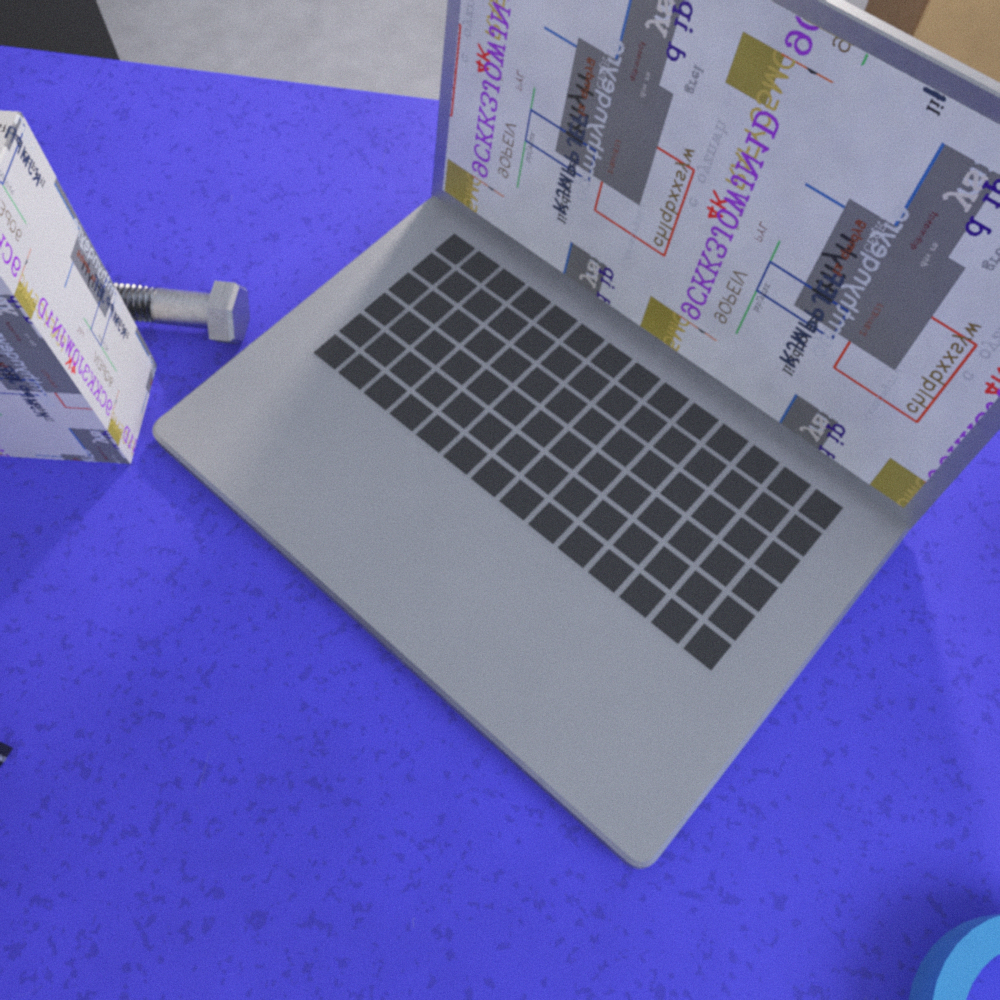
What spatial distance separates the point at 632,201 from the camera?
0.473 metres

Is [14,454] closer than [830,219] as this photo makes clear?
No

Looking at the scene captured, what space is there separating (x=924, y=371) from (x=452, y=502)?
224mm

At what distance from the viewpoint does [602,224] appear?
496mm

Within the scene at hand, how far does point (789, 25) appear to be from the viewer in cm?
37.1

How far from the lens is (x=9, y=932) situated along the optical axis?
1.328 ft

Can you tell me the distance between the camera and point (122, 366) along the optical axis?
1.592 ft

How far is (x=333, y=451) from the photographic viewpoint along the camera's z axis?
1.622ft

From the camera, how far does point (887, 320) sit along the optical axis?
1.372 feet

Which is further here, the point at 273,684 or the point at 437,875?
the point at 273,684

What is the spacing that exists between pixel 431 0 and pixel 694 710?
1.787m

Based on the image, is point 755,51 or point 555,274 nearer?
point 755,51

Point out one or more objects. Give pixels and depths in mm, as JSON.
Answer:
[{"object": "laptop", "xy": [634, 378], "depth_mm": 515}]

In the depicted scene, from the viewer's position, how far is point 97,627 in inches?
18.27

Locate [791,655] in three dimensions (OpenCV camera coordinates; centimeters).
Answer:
(13.5, 7.2, 44.9)

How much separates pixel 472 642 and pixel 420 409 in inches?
5.07

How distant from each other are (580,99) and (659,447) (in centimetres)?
17.2

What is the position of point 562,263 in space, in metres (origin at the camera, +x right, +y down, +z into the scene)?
(0.034, -0.130, 0.532)
